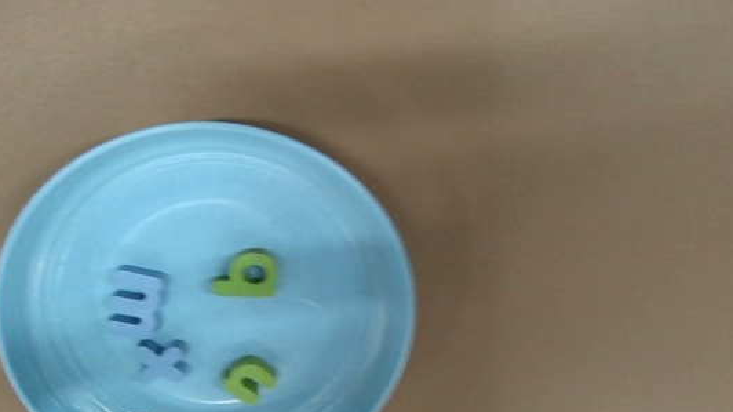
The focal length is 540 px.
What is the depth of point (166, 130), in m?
0.227
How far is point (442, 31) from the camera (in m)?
0.259
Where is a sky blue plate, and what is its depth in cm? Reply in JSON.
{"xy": [57, 228], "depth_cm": 24.8}
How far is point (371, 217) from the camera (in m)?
0.262
